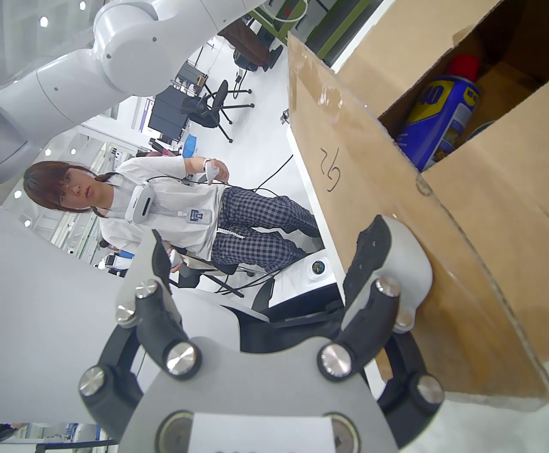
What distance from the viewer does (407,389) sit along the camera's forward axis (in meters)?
0.060

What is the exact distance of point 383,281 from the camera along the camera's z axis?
0.072m

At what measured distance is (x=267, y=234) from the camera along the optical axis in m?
0.890

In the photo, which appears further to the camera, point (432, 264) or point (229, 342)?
point (229, 342)

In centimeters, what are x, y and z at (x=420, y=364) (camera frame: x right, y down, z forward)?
(5.6, 5.1, 6.7)

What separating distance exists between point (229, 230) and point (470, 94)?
2.690 ft

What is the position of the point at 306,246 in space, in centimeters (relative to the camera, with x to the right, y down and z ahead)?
(21.5, 13.3, 105.7)

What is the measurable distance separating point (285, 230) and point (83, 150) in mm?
6141

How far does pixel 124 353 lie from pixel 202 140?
177.07 inches

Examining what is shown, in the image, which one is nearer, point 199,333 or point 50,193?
point 199,333

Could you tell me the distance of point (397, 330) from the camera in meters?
0.072

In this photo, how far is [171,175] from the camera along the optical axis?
894 millimetres

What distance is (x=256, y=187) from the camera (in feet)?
6.338

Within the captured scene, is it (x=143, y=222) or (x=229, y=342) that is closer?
(x=229, y=342)

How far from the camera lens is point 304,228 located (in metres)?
0.933

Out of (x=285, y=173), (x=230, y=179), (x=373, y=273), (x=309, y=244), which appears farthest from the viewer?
(x=230, y=179)

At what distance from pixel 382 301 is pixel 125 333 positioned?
0.306ft

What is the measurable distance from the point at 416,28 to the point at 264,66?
2730 mm

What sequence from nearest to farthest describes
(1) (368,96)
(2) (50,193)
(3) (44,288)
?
(1) (368,96) < (3) (44,288) < (2) (50,193)

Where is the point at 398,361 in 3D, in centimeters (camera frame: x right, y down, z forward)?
(4.9, 5.1, 7.0)

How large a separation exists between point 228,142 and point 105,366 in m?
3.091

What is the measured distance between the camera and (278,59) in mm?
2229

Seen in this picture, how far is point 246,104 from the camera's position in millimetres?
2504
